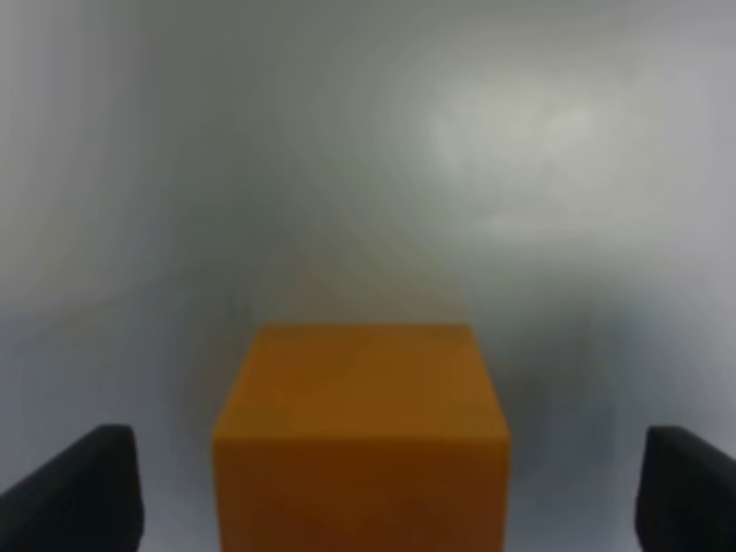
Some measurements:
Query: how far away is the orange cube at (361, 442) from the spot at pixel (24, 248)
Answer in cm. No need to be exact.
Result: 9
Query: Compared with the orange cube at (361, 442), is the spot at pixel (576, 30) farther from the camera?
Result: yes
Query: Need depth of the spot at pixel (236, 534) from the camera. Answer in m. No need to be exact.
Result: 0.11
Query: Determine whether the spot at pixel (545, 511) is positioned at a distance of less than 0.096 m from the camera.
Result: no
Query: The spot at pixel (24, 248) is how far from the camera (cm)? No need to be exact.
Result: 15
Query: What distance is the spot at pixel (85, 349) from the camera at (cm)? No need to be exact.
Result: 16
